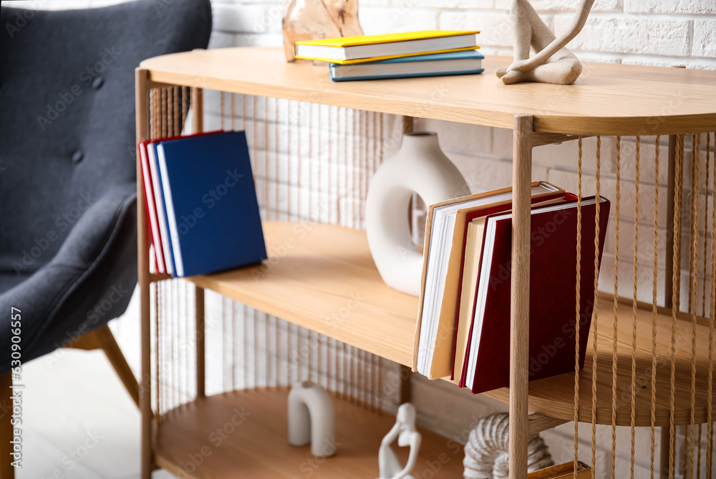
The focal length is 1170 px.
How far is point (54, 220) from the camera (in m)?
2.001
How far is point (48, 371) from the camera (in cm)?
242.2
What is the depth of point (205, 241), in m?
1.638
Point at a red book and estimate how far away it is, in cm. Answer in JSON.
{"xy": [540, 294], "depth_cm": 124.8}
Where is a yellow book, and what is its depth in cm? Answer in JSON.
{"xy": [385, 46], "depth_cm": 140.5}
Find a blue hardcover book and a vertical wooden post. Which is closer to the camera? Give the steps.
Blue hardcover book: at (410, 66), depth: about 141.4 cm
Vertical wooden post: at (200, 292), depth: about 195.7 cm
Depths: 141.4 < 195.7
Closer to the camera: blue hardcover book
